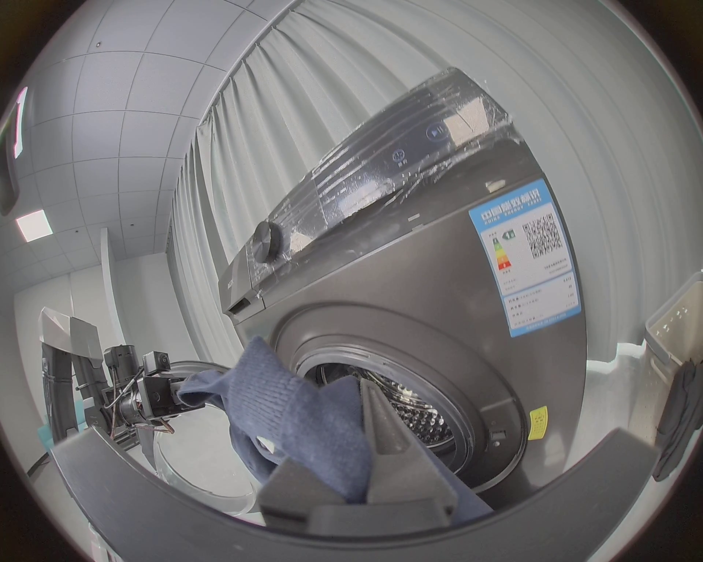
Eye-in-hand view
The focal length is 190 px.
what is distance of the point at 254,262 to the camera
[A] 11 inches
[B] 7 inches
=> A
How far back is the point at 321,255 relative to the point at 387,296, as seen by the camera?
[A] 2 inches
[B] 1 inch
=> B
How far back from the lens is the point at 255,185?
[A] 21 inches
[B] 10 inches
[C] 42 inches
=> C
